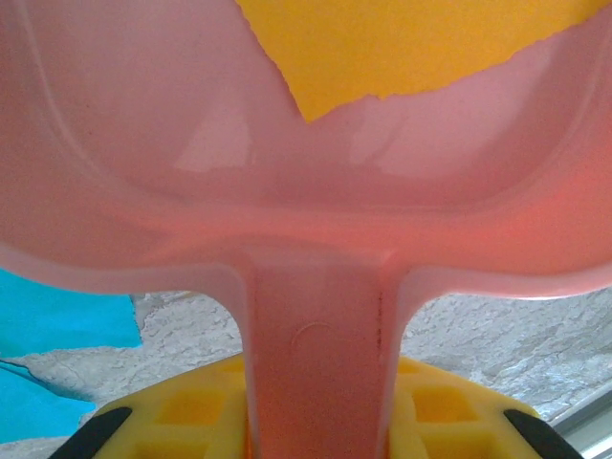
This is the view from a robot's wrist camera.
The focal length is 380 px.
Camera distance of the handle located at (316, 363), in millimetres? Approx. 59 millimetres
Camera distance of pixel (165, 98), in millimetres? Approx. 87 millimetres
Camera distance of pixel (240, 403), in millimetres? Approx. 66 millimetres
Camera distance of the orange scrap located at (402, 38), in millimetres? Approx. 83 millimetres
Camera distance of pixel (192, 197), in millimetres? Approx. 90 millimetres
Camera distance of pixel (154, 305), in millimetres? Approx. 134 millimetres
